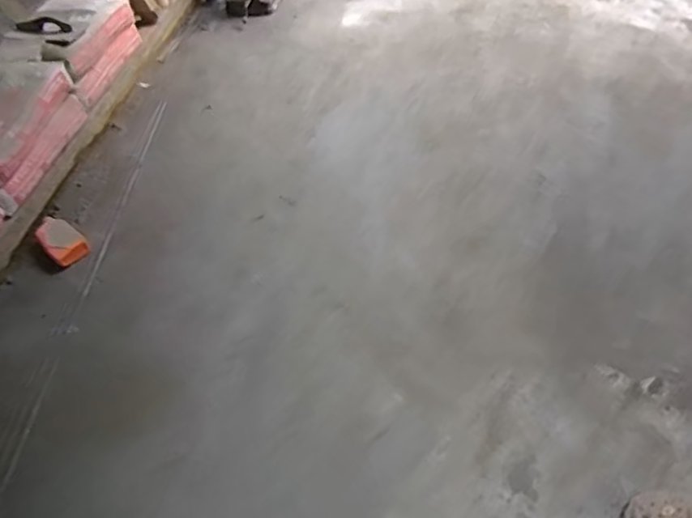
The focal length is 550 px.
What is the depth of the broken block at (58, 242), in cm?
173.7
